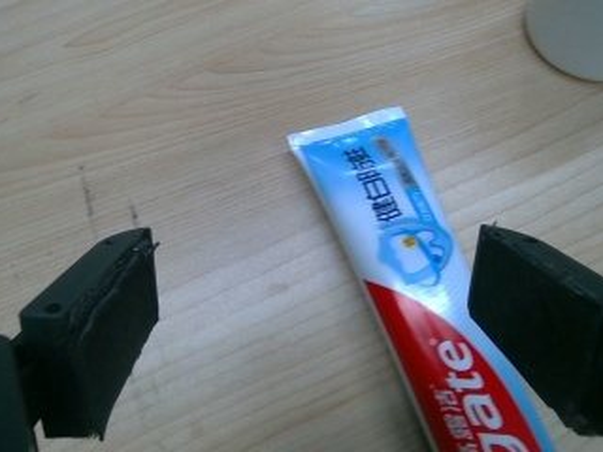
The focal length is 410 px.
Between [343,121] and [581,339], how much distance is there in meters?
0.16

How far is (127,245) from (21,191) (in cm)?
16.4

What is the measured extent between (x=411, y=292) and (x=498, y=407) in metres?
0.05

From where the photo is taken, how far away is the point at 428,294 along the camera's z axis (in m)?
0.16

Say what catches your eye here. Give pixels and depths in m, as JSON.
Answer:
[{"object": "toothpaste tube", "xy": [415, 290], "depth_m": 0.160}]

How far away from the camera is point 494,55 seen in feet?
0.72

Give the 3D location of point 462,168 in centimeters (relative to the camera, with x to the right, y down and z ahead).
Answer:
(7.7, -2.8, 20.2)

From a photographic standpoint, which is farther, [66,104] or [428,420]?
[66,104]

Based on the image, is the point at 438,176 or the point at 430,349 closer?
the point at 430,349

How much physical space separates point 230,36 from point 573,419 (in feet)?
0.74

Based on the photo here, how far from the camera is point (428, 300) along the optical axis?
0.520 ft

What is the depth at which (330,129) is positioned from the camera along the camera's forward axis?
7.82 inches

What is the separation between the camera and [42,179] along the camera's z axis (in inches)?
8.06

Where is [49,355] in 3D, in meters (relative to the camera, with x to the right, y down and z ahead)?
(-0.040, 0.020, 0.061)

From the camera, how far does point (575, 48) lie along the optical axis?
200mm

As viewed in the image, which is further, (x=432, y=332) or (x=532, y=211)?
(x=532, y=211)

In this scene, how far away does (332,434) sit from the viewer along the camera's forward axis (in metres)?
0.17

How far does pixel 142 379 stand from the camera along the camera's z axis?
0.17 metres
